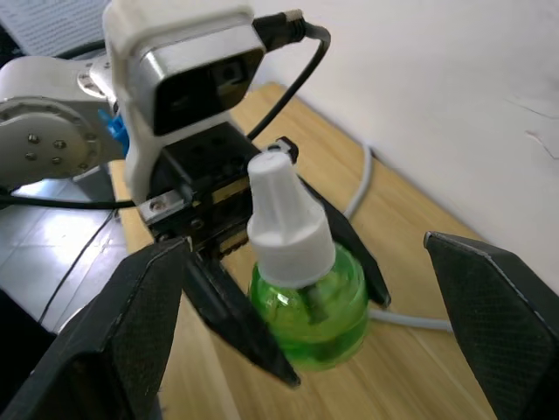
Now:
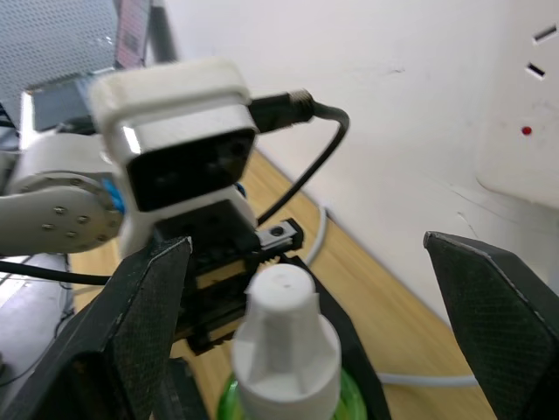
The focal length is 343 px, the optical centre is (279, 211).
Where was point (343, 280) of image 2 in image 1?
[394, 224]
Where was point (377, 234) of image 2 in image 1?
[430, 169]
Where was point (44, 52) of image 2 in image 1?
[78, 25]
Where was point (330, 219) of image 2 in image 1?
[377, 159]
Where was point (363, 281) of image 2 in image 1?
[416, 223]
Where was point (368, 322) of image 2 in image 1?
[423, 267]
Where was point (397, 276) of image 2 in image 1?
[456, 215]
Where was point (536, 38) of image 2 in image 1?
out of view
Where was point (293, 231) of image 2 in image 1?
moved
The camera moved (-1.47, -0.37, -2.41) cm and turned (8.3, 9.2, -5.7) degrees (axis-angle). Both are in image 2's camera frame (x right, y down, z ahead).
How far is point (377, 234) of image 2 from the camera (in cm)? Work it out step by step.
In image 1: (430, 169)
Lens distortion: small
Corrected for the turn = (430, 169) rotated by (-8.3, -9.2, 5.7) degrees = (368, 231)
Shift in x = 368 − 377 = -9 px, too small to triangulate
Depth ≈ 35.2 cm
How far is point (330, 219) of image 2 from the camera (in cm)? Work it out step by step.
In image 1: (377, 159)
Lens distortion: small
Corrected for the turn = (377, 159) rotated by (-8.3, -9.2, 5.7) degrees = (321, 217)
Shift in x = 321 − 330 = -9 px, too small to triangulate
Depth ≈ 42.4 cm
